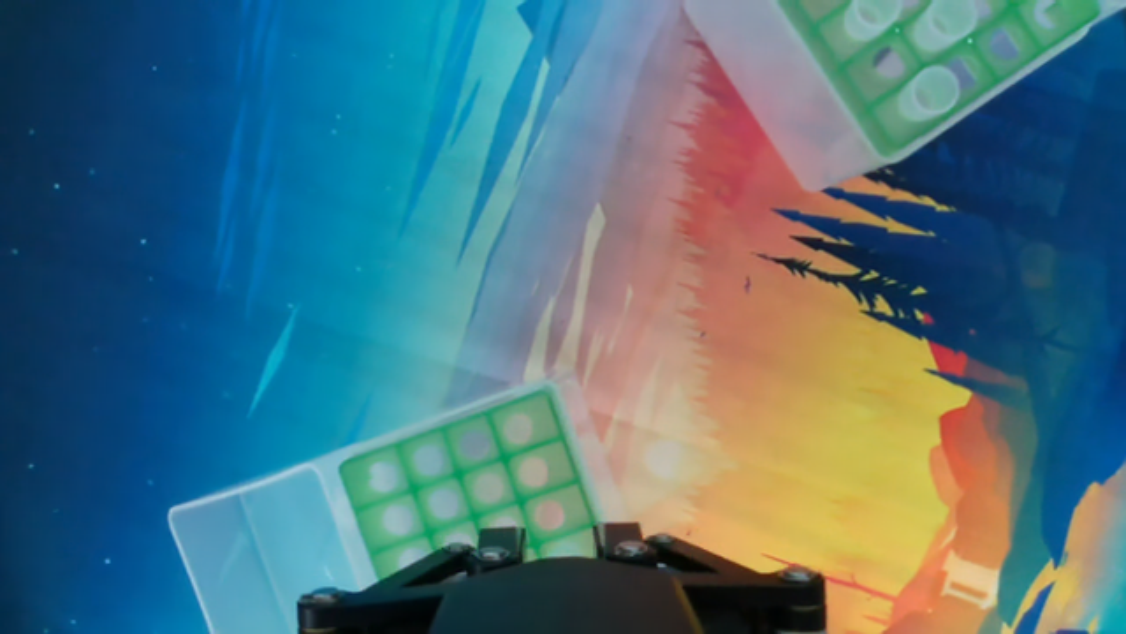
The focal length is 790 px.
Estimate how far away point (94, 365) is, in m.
0.441
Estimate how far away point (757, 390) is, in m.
0.418
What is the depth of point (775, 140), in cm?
40.8
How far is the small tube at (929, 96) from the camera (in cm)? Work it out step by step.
True span ≈ 1.6 cm
Edge pixels: (918, 74), (939, 115)
Apparent span = √((939 − 918)² + (115 − 74)²) = 46 px
Distance from the camera = focal length × true span ÷ apparent span = 790 × 1.6 ÷ 46 = 27.5 cm
